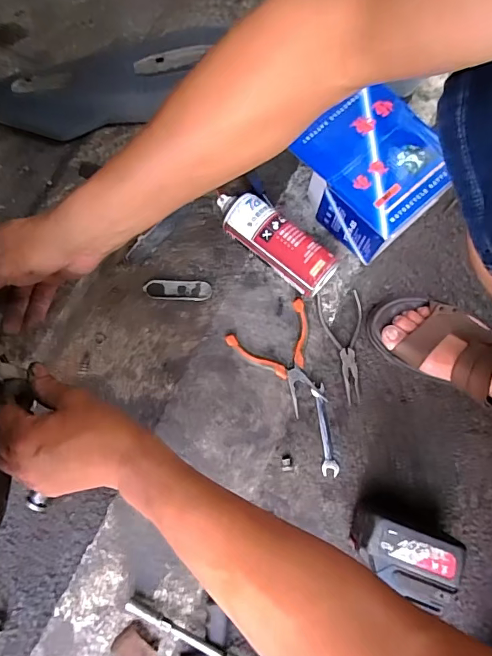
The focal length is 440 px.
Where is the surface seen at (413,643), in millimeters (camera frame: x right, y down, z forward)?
(88, 167, 238)

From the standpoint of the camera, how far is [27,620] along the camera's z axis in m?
0.538

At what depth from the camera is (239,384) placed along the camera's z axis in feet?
1.974

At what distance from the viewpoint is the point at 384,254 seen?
2.097 ft

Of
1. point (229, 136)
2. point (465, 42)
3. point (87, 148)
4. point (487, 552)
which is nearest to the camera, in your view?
point (465, 42)

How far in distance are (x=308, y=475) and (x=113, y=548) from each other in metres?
0.262

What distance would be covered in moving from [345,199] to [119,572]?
21.44 inches

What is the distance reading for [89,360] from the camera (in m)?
0.603

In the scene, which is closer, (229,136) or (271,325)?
(229,136)

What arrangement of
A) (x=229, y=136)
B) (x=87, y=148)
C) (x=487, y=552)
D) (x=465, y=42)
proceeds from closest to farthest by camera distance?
1. (x=465, y=42)
2. (x=229, y=136)
3. (x=487, y=552)
4. (x=87, y=148)

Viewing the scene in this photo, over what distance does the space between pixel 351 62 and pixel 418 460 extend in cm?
48.3

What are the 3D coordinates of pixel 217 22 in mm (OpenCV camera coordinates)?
(-44, -461, 661)

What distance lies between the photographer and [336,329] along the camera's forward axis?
618 mm

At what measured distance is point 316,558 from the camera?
0.929 ft

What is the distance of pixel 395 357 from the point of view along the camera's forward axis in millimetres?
599

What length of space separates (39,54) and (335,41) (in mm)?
568

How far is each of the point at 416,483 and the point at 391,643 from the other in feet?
1.198

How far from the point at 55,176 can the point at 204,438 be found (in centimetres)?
41.3

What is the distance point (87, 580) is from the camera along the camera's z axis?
0.545 m

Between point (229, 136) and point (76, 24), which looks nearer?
point (229, 136)

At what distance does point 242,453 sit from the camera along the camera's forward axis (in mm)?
584

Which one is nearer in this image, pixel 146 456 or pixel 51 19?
pixel 146 456

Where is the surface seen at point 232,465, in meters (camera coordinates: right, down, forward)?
(-0.018, 0.180, 0.581)
